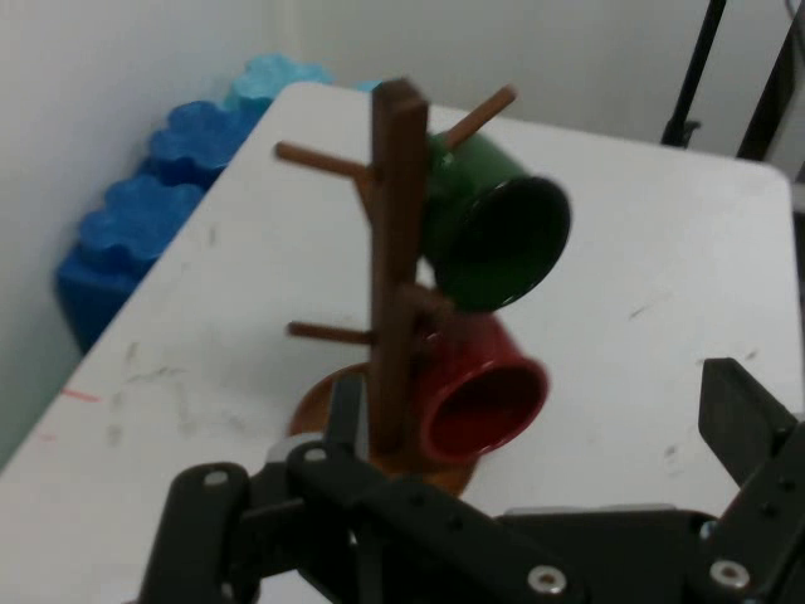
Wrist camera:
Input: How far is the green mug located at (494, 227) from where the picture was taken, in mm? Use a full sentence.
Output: The green mug located at (494, 227) has a depth from the camera of 455 millimeters.
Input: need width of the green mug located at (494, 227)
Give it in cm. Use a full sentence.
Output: The breadth of the green mug located at (494, 227) is about 8.5 centimeters.
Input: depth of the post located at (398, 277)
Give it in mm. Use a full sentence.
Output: The post located at (398, 277) sits 436 millimeters from the camera.
